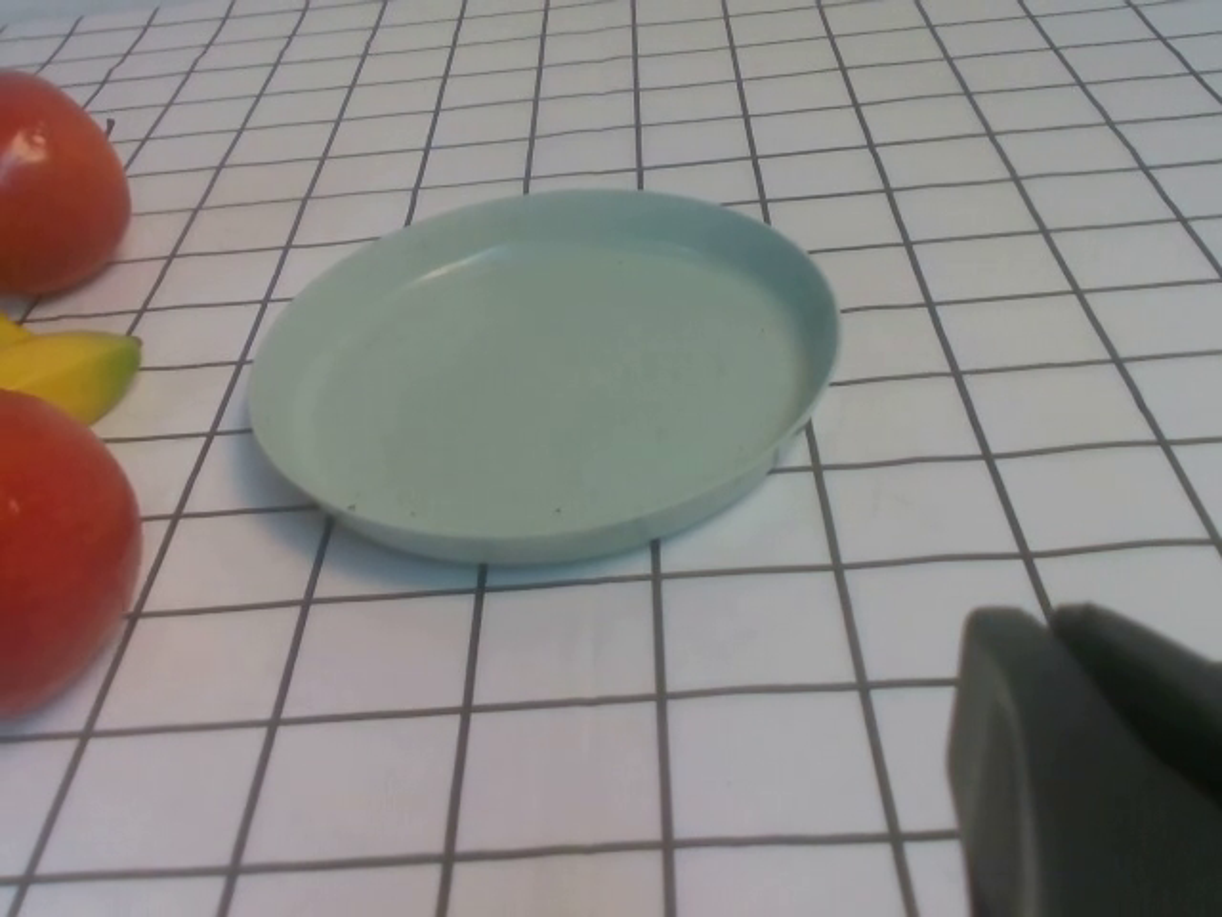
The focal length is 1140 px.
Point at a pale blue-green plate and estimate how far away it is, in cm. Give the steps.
Position in the image: (541, 377)
Opposite edges: (253, 427), (837, 329)
Size in the image = sqrt((837 - 253)^2 + (427 - 329)^2) = 592 px
Real size ≈ 18.2 cm
Distance = focal length * real size / size in the image = 1140 * 18.2 / 592 = 35.0 cm
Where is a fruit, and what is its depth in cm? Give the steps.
Position in the image: (69, 516)
Opposite edges: (69, 417), (69, 682)
Size in the image = 682 - 417 = 265 px
Real size ≈ 6.8 cm
Distance = focal length * real size / size in the image = 1140 * 6.8 / 265 = 29.3 cm
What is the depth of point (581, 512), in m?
0.328
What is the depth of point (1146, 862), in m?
0.074
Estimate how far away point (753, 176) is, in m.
0.482
